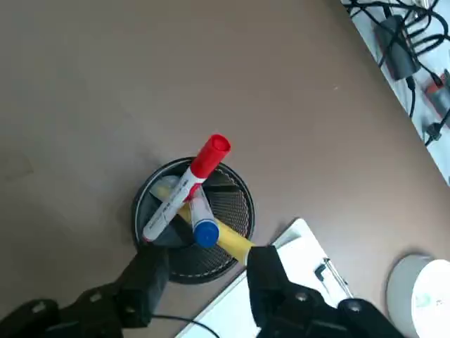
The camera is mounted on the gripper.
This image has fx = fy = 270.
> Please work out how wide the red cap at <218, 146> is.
1.4 centimetres or so.
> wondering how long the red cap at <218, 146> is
That's around 3.3 centimetres.
